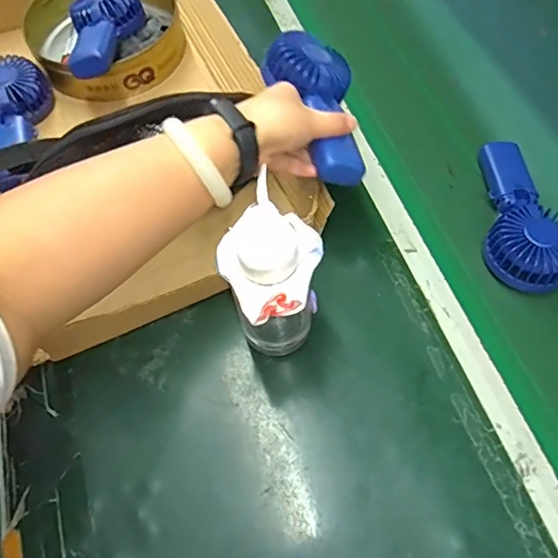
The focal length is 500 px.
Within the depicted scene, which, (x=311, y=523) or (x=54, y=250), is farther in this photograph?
(x=311, y=523)

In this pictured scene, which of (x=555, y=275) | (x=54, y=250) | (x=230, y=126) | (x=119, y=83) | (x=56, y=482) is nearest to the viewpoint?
(x=54, y=250)

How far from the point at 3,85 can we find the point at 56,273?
0.382 meters

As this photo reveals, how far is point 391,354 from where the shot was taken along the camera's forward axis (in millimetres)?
455

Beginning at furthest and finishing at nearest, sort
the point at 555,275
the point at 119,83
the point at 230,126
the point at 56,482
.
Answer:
the point at 119,83, the point at 555,275, the point at 56,482, the point at 230,126

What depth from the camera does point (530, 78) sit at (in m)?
0.732

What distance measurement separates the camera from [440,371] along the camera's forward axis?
0.443 meters

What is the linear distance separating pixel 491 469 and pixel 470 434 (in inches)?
1.23

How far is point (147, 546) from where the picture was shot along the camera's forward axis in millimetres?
393

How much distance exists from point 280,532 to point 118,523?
132 mm

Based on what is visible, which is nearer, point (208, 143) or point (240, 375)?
point (208, 143)

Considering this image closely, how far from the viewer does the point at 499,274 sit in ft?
1.610

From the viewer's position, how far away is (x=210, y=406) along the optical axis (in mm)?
443

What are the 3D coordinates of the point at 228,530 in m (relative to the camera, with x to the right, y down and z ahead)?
(-0.040, 0.201, 0.394)

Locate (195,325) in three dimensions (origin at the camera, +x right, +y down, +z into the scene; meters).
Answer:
(-0.081, 0.045, 0.482)

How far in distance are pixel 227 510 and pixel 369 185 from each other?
354mm

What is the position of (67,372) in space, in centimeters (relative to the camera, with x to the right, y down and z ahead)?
(-19.4, 8.6, 46.2)

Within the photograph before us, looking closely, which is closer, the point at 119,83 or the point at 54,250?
the point at 54,250

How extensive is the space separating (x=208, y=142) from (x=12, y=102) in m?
0.346

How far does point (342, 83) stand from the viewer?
49.3cm

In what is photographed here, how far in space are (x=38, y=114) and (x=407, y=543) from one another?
603 millimetres

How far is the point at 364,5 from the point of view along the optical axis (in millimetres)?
842

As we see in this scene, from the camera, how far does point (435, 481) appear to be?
0.402 m
